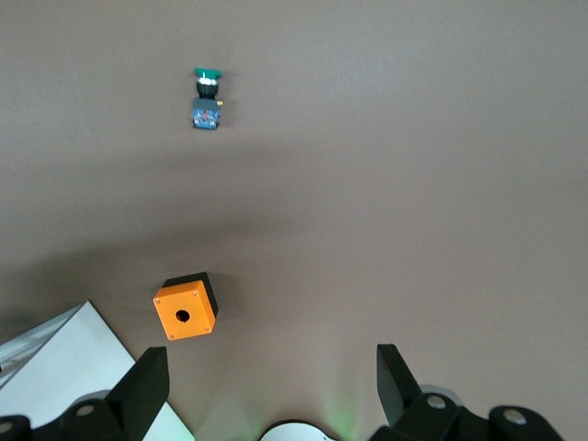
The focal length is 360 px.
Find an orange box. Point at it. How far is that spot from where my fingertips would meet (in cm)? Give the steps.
Where the fingertips would meet: at (272, 351), depth ≈ 16.4 cm
Orange box: at (186, 307), depth ≈ 54.1 cm
Forward = object depth - fingertip depth = 54.1 - 16.4 = 37.7 cm
Right of the fingertips ≈ -15.6 cm
Down from the fingertips ≈ 7.1 cm
Straight-line distance = √(forward² + right² + down²) = √(37.7² + (-15.6)² + 7.1²) = 41.4 cm
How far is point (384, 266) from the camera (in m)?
0.598
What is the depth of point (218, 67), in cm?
49.6
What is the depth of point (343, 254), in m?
0.589
